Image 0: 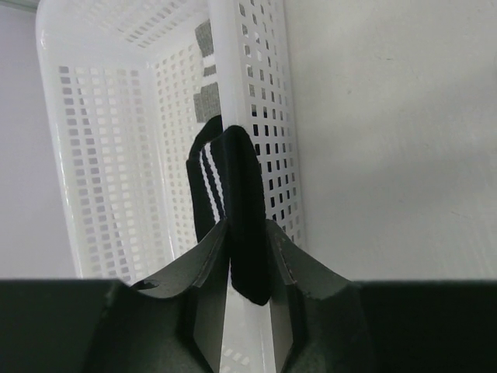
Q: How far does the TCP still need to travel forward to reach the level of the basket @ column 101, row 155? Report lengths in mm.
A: 139 millimeters
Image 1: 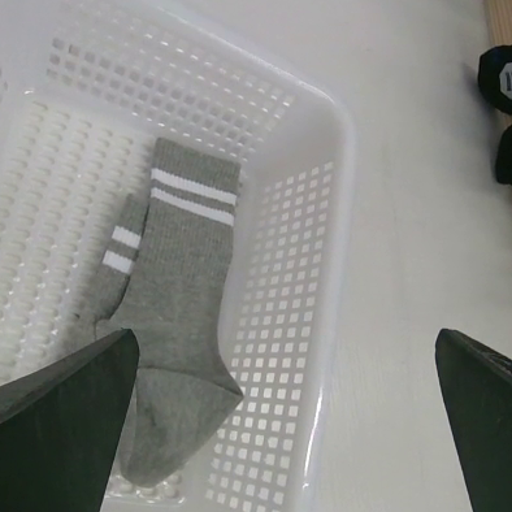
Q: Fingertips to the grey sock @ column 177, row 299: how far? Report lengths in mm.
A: 236 millimeters
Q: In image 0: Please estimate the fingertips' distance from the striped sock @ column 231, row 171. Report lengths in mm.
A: 29 millimeters
